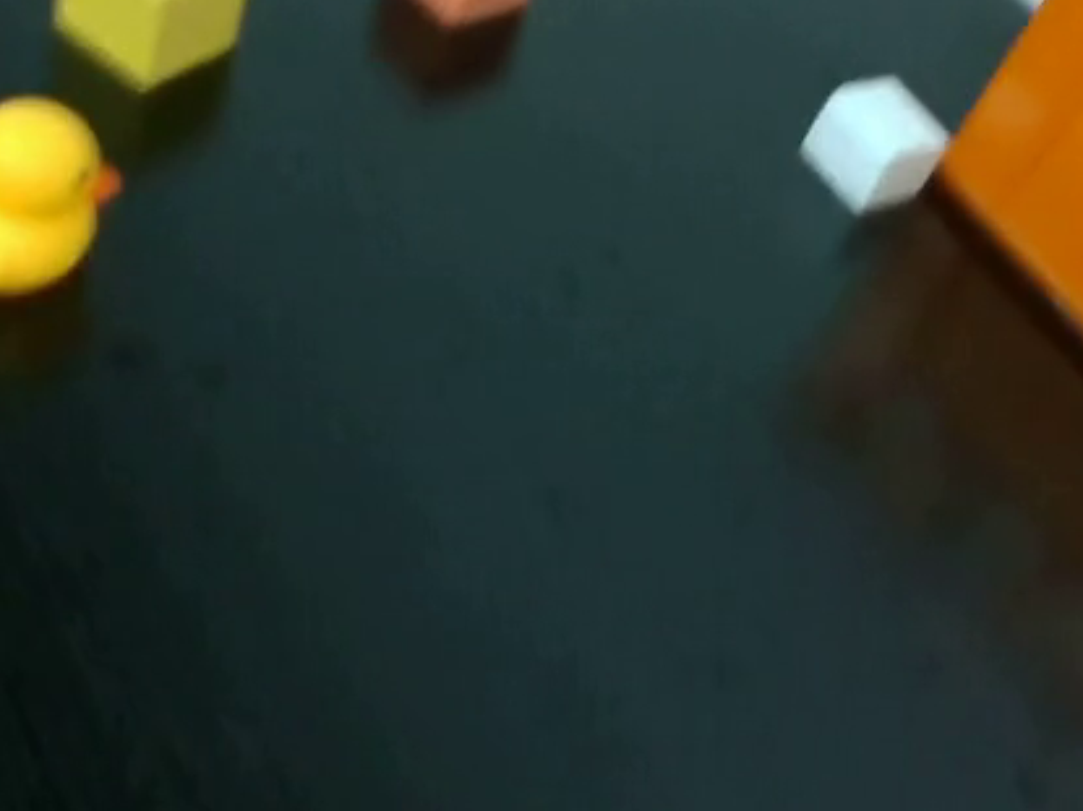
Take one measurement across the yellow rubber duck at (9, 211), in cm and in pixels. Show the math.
Real size ~ 4.6 cm
Edges: (9, 103), (9, 293)
Size in pixels = 293 - 103 = 190 px
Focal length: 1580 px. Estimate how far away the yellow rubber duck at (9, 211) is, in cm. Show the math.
Depth = focal length * real size / size in pixels = 1580 * 4.6 / 190 = 38.3 cm
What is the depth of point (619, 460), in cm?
43.5
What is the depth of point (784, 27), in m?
0.605
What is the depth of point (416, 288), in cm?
44.5
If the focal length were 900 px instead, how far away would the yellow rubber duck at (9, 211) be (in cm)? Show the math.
Depth = focal length * real size / size in pixels = 900 * 4.6 / 190 = 21.8 cm
